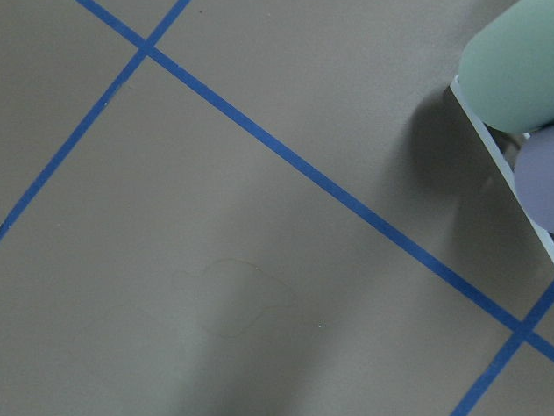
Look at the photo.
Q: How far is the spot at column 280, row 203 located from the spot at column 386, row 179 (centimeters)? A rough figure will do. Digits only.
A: 9
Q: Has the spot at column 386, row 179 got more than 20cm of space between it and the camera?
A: yes
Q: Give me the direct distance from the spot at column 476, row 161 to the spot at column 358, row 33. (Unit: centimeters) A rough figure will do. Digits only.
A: 14
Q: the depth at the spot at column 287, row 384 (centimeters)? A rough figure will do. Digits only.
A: 33
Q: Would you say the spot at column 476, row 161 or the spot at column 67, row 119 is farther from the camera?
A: spot at column 67, row 119
